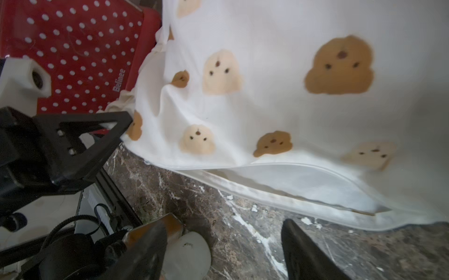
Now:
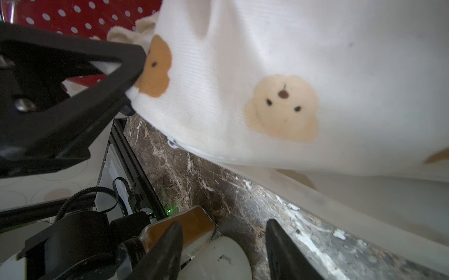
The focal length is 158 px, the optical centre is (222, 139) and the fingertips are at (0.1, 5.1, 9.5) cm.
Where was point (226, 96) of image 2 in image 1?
[169, 138]
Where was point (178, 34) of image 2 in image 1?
[145, 112]
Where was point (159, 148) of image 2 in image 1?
[134, 172]
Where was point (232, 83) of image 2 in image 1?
[171, 132]
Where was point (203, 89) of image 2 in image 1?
[158, 136]
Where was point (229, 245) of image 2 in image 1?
[192, 236]
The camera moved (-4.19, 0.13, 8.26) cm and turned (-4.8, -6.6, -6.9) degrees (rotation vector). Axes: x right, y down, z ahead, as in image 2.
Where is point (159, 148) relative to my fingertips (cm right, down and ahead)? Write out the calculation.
In image 1: (134, 172)
Lens distortion: small
Without the rotation = (134, 172) rotated by (4.8, 6.6, 6.9) degrees = (155, 148)
Parallax in x = 155 − 159 = -4 px, too small to triangulate
Depth by eye ≈ 31.2 cm
Right of the camera = (x − centre x) × depth / focal length = (159 − 222) × 31.2 / 158 = -12.4 cm
Down from the camera = (y − centre y) × depth / focal length = (148 − 139) × 31.2 / 158 = 1.8 cm
Offset = (right, down, depth) − fingertips = (-12.4, 1.8, 31.2) − (0.1, 5.1, 9.5) = (-12.5, -3.3, 21.7) cm
Between the fingers? no
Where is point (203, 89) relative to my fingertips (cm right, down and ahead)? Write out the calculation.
In image 1: (158, 136)
Lens distortion: small
Without the rotation = (158, 136) rotated by (4.8, 6.6, 6.9) degrees = (180, 117)
Parallax in y = 117 − 89 = 28 px
Pixels from centre = 117 − 139 = -22 px
Depth = (focal length × move down − pixels from centre × move ahead) / parallax = (158 × 0.13 − (-22) × 8.26) / 28 = (20.54 − (-181.72)) / 28 = 202.26 / 28 = 7.2 cm
Right of the camera = (x − centre x) × depth / focal length = (203 − 222) × 7.2 / 158 = -0.9 cm
Down from the camera = (y − centre y) × depth / focal length = (89 − 139) × 7.2 / 158 = -2.3 cm
Offset = (right, down, depth) − fingertips = (-0.9, -2.3, 7.2) − (0.1, 5.1, 9.5) = (-1.0, -7.4, -2.3) cm
Between the fingers? no
